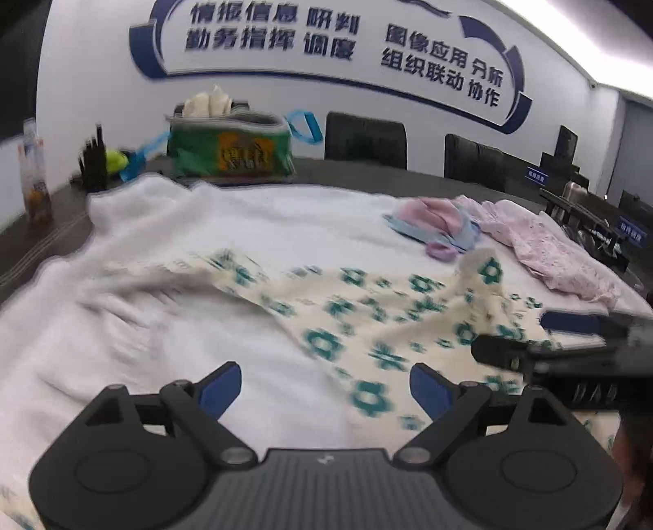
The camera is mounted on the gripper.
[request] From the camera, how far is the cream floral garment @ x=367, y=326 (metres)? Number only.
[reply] 0.267
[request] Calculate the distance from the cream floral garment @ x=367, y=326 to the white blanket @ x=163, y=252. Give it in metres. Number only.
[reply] 0.257
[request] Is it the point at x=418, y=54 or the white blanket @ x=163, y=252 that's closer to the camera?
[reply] white blanket @ x=163, y=252
